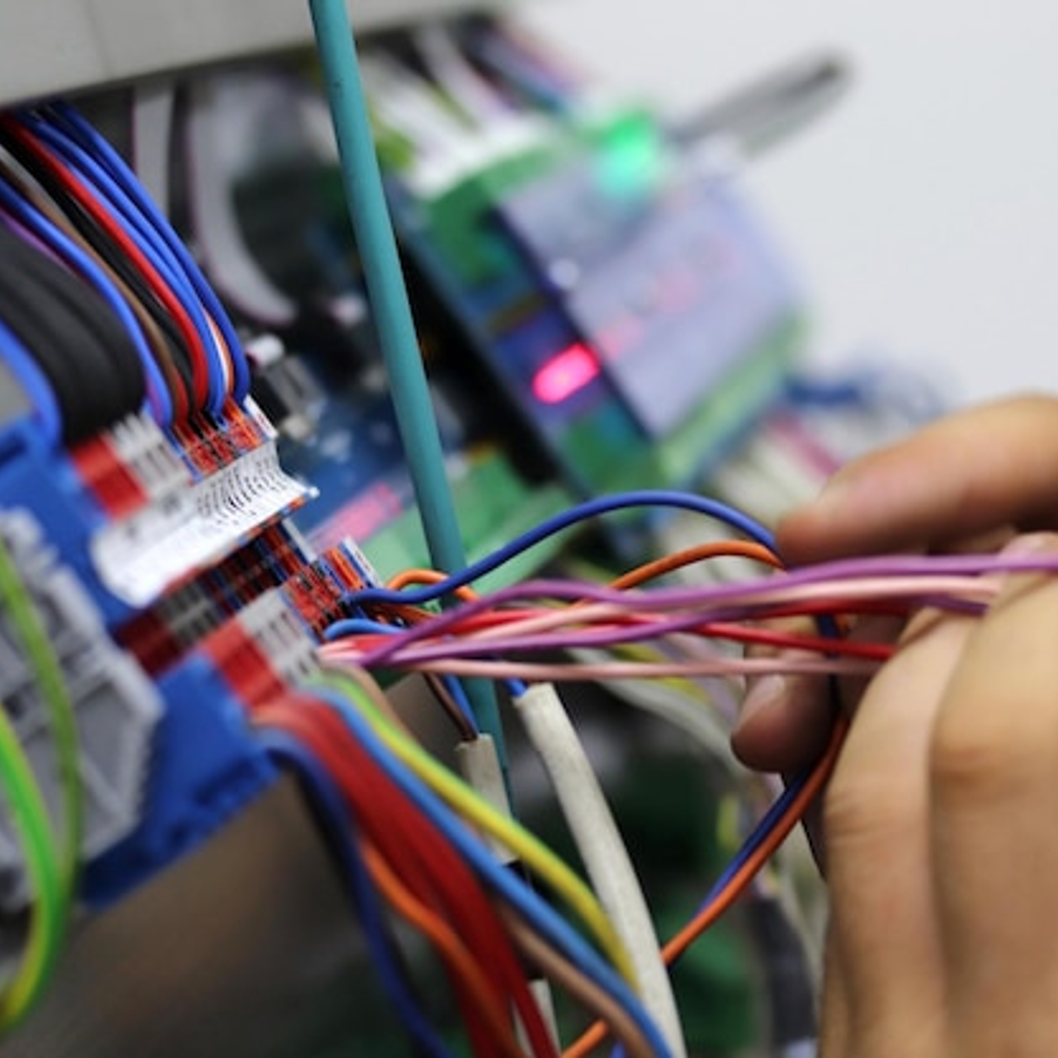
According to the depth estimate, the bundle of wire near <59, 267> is 12.4 inches from the camera.
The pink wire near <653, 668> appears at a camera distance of 12.0 inches.
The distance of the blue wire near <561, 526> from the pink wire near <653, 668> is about 1.5 inches.
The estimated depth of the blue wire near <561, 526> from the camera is 13.3 inches.
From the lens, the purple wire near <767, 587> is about 11.8 inches away.
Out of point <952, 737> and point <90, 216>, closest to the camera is point <952, 737>.
